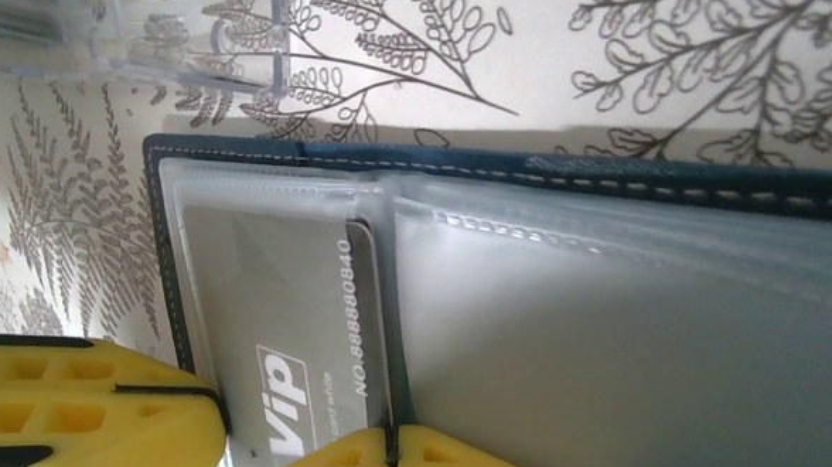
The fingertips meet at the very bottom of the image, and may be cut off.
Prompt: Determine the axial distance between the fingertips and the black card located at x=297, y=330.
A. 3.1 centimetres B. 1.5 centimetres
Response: B

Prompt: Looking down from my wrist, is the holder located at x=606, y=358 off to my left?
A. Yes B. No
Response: B

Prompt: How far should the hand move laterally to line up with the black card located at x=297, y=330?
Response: Left: 1.7 centimetres.

